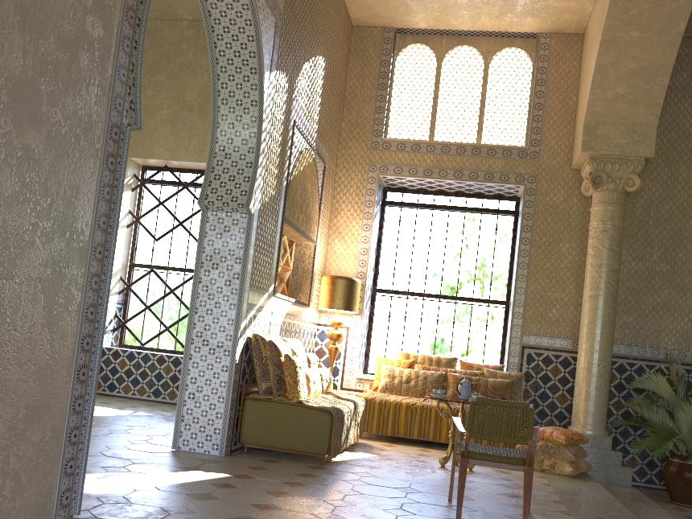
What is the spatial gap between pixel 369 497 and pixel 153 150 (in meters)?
9.98

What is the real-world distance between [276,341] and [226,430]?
1.62 m

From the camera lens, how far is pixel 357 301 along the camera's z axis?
42.7 ft

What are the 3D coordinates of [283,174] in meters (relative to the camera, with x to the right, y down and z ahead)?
(-0.91, -1.24, 10.54)

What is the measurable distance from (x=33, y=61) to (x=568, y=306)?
425 inches

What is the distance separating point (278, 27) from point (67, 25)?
16.6 feet

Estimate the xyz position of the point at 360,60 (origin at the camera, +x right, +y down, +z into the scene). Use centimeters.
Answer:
(30, -397, 1455)

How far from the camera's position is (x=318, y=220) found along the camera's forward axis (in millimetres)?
13026

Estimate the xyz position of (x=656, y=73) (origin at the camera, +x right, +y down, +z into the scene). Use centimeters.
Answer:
(506, -302, 1183)

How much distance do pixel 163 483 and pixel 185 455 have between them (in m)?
1.71

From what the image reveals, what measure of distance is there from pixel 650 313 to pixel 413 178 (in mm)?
5068

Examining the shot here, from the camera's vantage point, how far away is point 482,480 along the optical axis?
9.23 meters

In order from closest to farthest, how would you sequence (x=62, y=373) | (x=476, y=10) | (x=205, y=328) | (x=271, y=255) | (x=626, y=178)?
(x=62, y=373) → (x=205, y=328) → (x=271, y=255) → (x=626, y=178) → (x=476, y=10)

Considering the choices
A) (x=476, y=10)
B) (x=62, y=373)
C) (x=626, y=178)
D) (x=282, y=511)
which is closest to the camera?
(x=62, y=373)

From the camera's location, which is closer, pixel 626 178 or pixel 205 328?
pixel 205 328

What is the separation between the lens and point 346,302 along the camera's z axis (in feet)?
42.0

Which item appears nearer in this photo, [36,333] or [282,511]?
[36,333]

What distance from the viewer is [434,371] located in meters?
12.9

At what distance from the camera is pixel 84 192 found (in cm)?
529

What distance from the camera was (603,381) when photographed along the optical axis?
12.1m

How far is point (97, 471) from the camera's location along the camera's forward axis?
7158 mm

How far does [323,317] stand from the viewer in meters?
13.9

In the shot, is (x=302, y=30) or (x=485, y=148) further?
(x=485, y=148)
